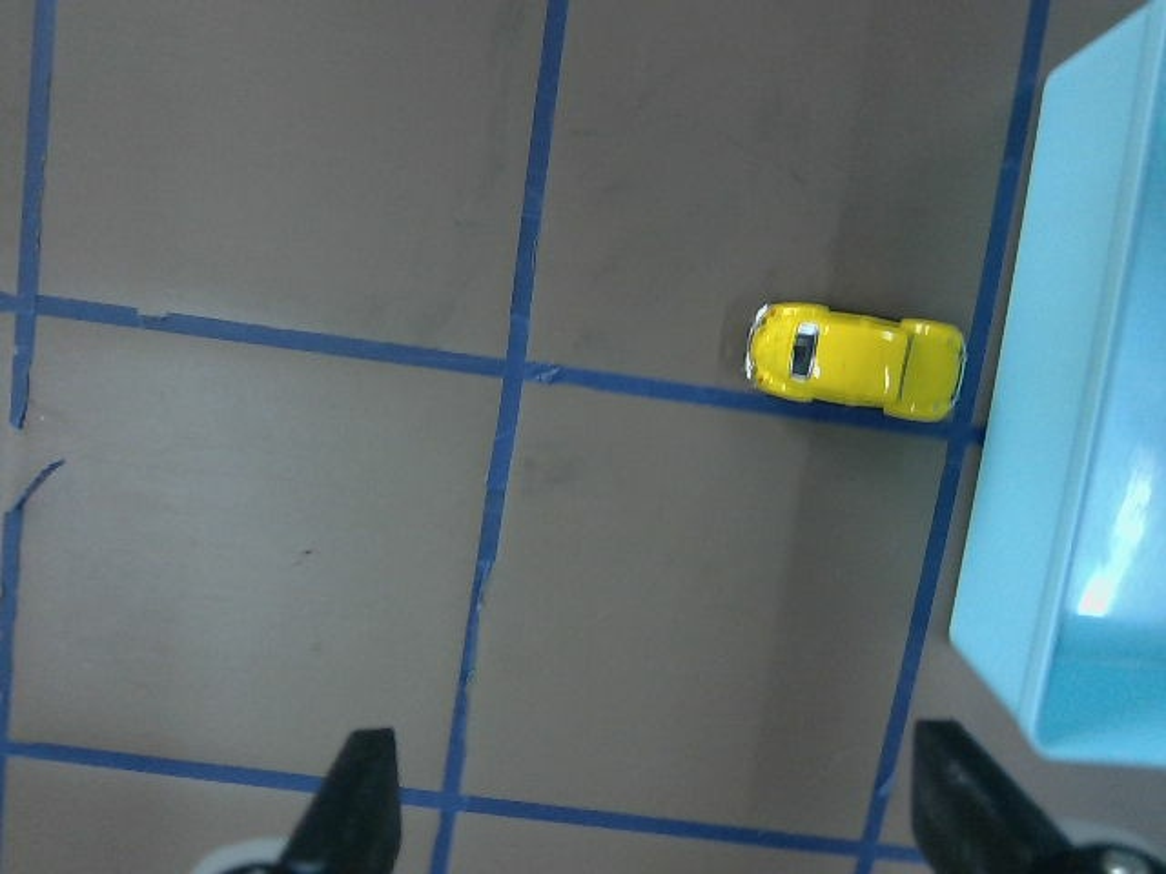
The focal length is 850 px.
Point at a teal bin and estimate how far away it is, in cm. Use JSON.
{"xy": [1039, 456], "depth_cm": 38.8}
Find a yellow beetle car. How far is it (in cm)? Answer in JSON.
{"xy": [853, 363], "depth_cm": 40.8}
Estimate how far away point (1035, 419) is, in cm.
39.5
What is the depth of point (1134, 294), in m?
0.436
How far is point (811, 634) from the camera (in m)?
0.462
